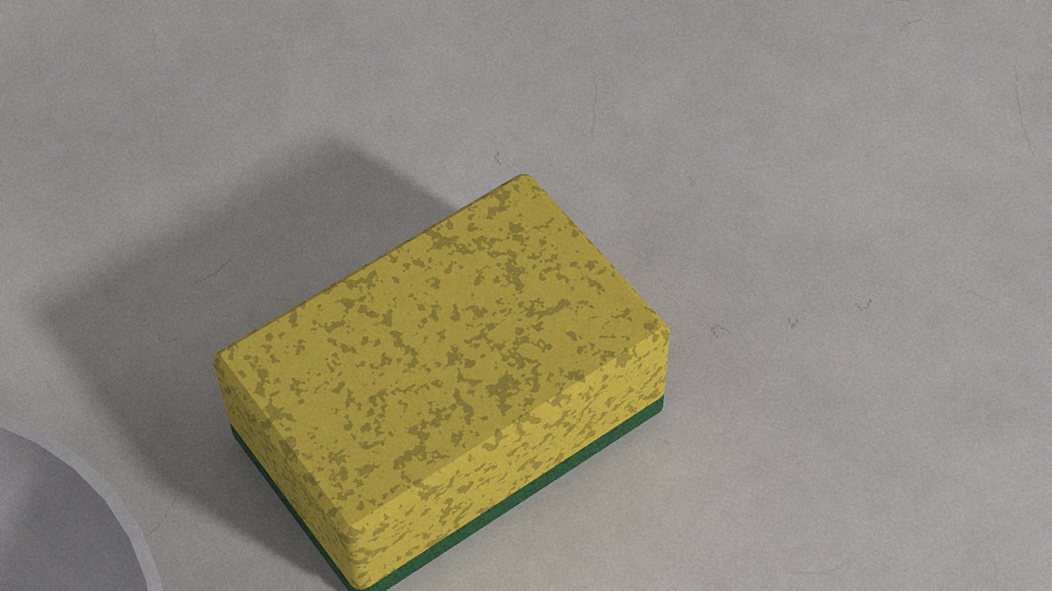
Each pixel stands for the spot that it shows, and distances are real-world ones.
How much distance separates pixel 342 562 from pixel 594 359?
0.07m

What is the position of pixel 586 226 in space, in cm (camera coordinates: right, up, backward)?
(1.5, 1.8, -51.0)

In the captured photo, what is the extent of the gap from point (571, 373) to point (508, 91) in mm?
115

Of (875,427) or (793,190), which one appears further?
(793,190)

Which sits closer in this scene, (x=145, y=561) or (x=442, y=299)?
(x=145, y=561)

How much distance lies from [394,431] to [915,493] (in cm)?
12.4

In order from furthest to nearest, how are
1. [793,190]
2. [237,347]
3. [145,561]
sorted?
[793,190] > [237,347] > [145,561]

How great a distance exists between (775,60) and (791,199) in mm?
46

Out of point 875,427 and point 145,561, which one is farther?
point 875,427

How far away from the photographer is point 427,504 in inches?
17.14

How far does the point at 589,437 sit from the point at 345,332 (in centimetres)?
6.1

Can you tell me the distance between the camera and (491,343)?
17.68 inches

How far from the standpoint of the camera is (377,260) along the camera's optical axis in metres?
0.46

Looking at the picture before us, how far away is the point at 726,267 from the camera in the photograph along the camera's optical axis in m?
0.50

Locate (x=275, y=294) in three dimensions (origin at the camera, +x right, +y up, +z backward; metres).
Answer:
(-0.062, 0.000, -0.499)

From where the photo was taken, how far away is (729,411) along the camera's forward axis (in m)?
0.48

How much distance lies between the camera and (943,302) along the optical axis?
1.627 feet

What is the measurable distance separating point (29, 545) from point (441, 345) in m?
0.10

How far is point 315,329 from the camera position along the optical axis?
1.481ft

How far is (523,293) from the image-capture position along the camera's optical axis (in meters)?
0.46

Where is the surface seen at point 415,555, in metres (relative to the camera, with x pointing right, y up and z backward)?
(-0.025, -0.058, -0.450)

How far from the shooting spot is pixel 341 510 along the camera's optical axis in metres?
0.43

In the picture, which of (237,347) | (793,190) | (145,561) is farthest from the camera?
(793,190)
